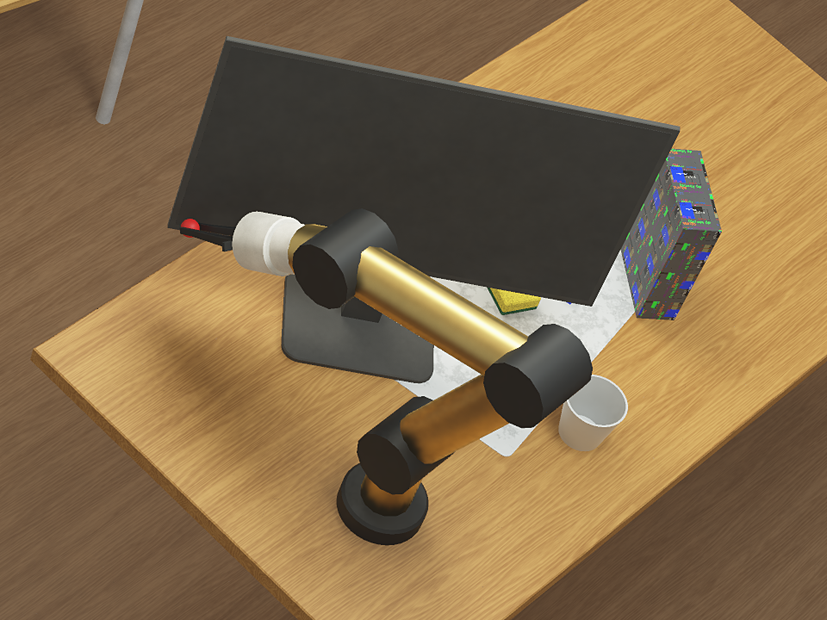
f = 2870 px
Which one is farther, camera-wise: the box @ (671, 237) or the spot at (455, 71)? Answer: spot at (455, 71)
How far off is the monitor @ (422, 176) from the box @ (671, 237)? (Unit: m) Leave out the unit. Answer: 0.47
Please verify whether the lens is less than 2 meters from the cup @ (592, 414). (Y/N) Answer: N
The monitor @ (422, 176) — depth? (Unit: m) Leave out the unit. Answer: 3.83
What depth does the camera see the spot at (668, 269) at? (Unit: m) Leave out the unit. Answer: 4.15
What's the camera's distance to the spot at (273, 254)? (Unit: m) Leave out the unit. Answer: 3.70
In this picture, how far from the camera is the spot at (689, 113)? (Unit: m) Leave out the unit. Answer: 4.54
